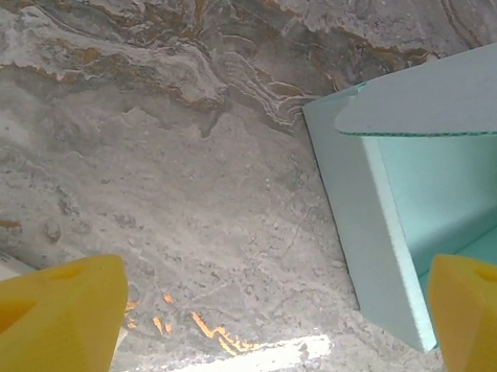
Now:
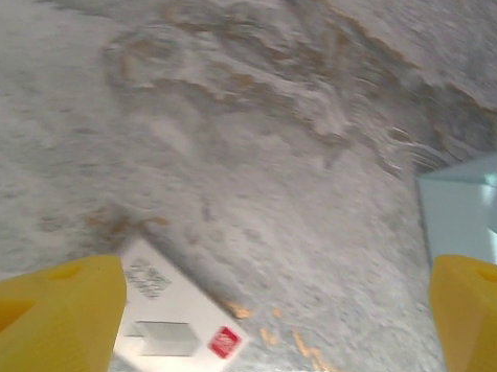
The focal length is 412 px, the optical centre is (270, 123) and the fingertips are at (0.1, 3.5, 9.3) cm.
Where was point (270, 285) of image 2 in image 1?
[156, 270]
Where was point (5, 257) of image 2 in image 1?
out of view
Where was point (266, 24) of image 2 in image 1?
out of view
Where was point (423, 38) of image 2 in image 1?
out of view
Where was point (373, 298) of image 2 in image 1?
[280, 264]
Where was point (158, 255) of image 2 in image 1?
out of view
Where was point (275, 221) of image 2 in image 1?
[151, 201]
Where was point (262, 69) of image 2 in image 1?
[108, 39]
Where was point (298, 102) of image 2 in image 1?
[159, 70]
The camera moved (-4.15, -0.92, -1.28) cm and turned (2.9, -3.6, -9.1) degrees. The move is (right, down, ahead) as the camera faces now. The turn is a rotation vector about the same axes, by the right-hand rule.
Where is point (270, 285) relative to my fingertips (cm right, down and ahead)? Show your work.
In image 1: (156, 270)
Lens distortion: small
With the camera's turn undone = (156, 270) rotated by (-2.9, 3.6, 9.1) degrees = (158, 273)
Parallax in x = 158 − 270 = -112 px
Pixels from centre = 158 − 270 = -112 px
Depth = (focal length × move right − pixels from centre × move ahead) ÷ parallax = (412 × (-4.15) − (-112) × (-1.28)) ÷ (-112) = (-1709.8 − 143.36) ÷ (-112) = -1853.16 ÷ (-112) = 16.5 cm
Right of the camera = (x − centre x) × depth ÷ focal length = (270 − 270) × 16.5 ÷ 412 = 0.0 cm
Down from the camera = (y − centre y) × depth ÷ focal length = (285 − 123) × 16.5 ÷ 412 = 6.5 cm
Offset = (right, down, depth) − fingertips = (0.0, 6.5, 16.5) − (0.1, 3.5, 9.3) = (-0.1, 3.0, 7.2) cm
Would closing now pinch that exact spot? no
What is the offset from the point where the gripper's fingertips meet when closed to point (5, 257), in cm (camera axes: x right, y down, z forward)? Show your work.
In image 1: out of view, so can't triangulate
Depth by eye ≈ 12.8 cm
Right of the camera ≈ -8.4 cm
Down from the camera ≈ 4.2 cm
Offset = (right, down, depth) − fingertips = (-8.4, 4.2, 12.8) − (0.1, 3.5, 9.3) = (-8.5, 0.7, 3.5) cm
Would closing now pinch that exact spot? no
